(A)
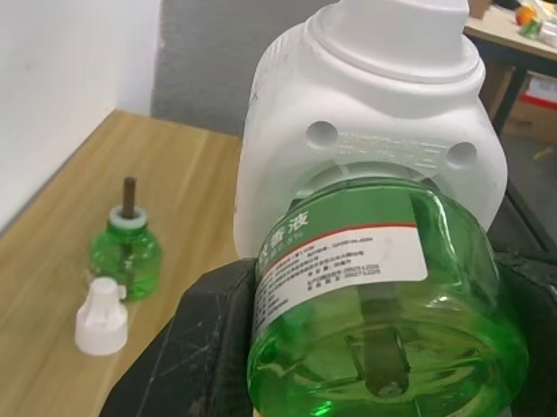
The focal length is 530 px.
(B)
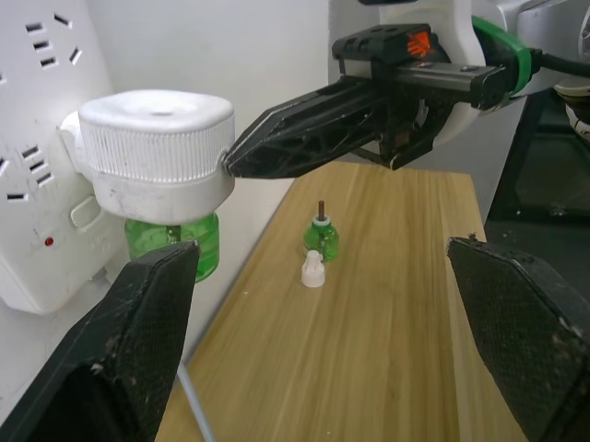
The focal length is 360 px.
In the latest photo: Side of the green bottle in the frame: left.
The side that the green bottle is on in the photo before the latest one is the right.
